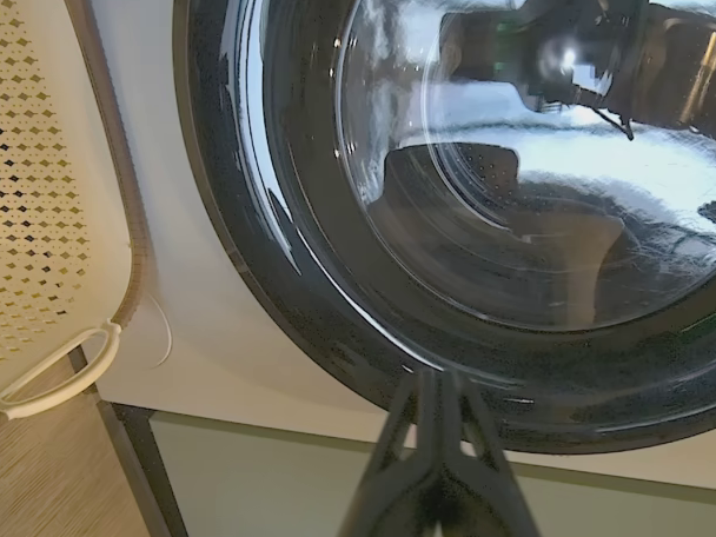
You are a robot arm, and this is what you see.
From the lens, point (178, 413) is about 0.620 m away.
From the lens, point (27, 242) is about 0.520 m away.
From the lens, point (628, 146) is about 0.364 m away.
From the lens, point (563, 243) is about 0.399 m away.
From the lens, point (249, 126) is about 0.418 m away.
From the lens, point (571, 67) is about 0.361 m away.
